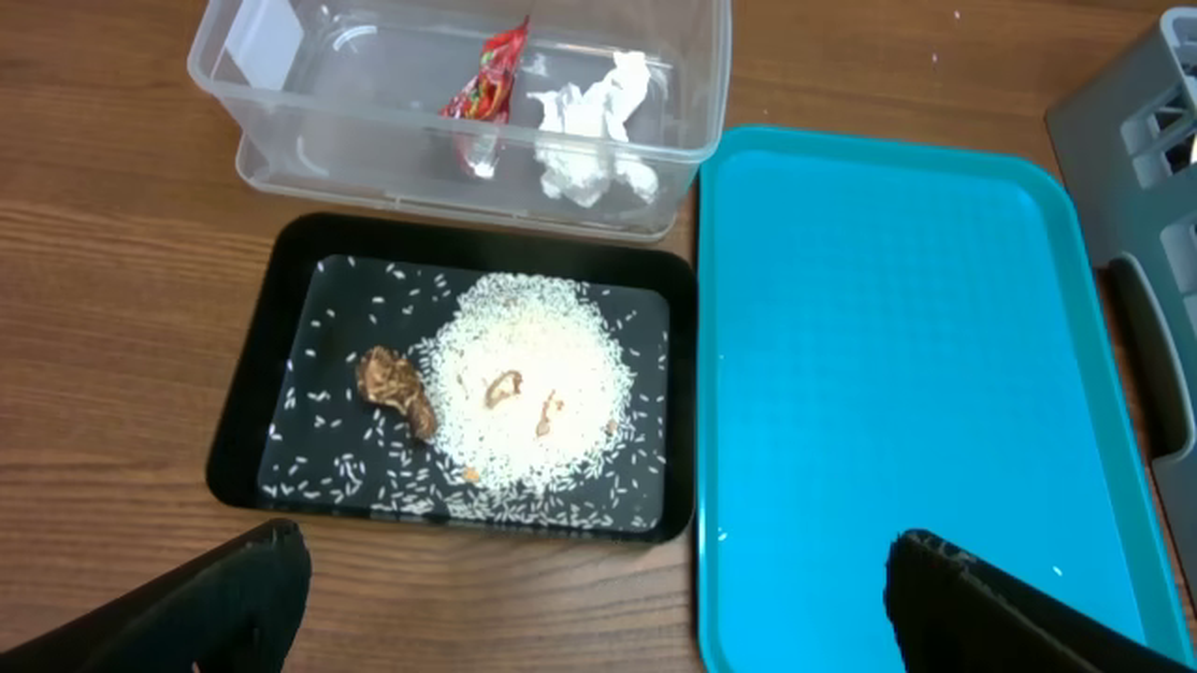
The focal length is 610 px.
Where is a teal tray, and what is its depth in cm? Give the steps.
Location: (911, 408)
Edge pixels: (698, 400), (1123, 400)
Size in the image = 1123 - 698 = 425 px
Actual size: about 30.0 cm
Distance from the camera = focal length * actual size / size in the image = 610 * 30.0 / 425 = 43.1 cm
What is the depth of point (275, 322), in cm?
37.6
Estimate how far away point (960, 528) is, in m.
0.390
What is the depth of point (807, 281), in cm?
44.6
